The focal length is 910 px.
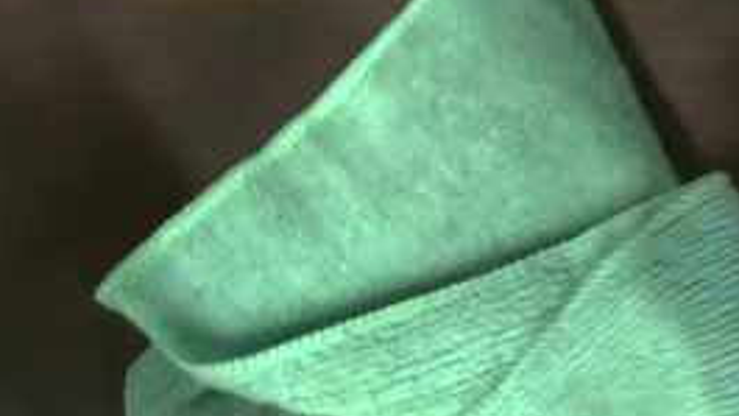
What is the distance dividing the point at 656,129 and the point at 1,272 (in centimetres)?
20.6

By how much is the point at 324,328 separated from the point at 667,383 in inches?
3.43

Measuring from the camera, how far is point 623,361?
18.1cm

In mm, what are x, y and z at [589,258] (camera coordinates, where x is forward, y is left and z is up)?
(194, -48, -11)

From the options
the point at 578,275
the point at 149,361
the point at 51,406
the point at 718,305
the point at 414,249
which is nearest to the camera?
the point at 718,305

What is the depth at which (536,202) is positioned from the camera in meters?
0.210

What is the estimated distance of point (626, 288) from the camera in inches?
6.94

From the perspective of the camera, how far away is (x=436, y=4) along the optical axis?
0.232m

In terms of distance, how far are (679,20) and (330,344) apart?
12.2cm

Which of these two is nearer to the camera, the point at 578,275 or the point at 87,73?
the point at 578,275

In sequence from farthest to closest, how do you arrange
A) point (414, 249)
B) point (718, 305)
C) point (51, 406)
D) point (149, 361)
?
point (51, 406)
point (149, 361)
point (414, 249)
point (718, 305)

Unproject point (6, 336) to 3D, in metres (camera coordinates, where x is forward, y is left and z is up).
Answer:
(0.305, 0.108, -0.040)

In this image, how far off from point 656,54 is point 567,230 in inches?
2.34

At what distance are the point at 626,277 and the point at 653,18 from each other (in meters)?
0.089

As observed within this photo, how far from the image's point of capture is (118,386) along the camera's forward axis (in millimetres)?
287

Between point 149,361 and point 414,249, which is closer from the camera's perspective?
point 414,249

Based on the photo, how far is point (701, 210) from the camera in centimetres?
17.1

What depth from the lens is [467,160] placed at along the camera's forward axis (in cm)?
21.5

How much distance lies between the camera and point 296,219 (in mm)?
229

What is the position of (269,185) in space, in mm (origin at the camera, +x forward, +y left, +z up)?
(234, 23, 5)

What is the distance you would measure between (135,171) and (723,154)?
0.173 meters

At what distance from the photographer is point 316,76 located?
27.0 centimetres

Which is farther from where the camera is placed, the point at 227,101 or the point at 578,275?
the point at 227,101
